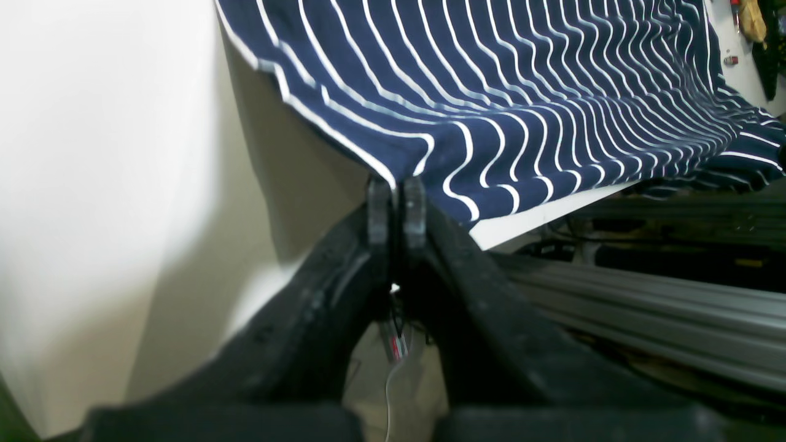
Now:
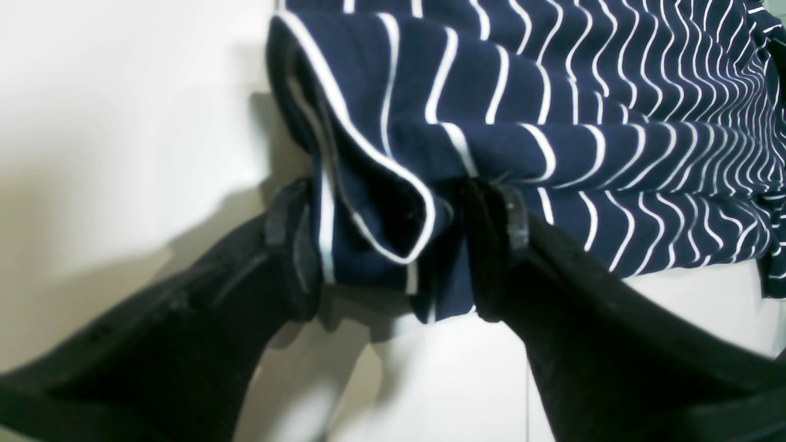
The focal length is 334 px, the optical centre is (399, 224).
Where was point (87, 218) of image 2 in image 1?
[179, 107]
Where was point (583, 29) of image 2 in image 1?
out of view
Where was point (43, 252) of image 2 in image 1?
[165, 124]
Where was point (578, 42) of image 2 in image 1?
out of view
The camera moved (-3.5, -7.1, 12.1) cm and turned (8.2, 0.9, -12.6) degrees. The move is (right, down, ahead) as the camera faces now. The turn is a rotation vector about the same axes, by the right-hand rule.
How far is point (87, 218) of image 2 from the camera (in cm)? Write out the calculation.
Same point in image 1: (179, 107)
Lens distortion: small
Without the rotation = (179, 107) rotated by (-8.2, -0.9, 12.6) degrees = (207, 114)
Shift in x = 207 - 87 = 120 px
Pixels from centre = 207 - 399 = -192 px
Depth = (focal length * move right - pixels from centre * move ahead) / shift = (334 * (-3.5) - (-192) * 12.1) / 120 = (-1169 - (-2323.2)) / 120 = 1154.2 / 120 = 9.6 cm
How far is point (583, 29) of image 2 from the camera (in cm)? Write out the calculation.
Same point in image 1: out of view, so can't triangulate
Depth: about 16.3 cm
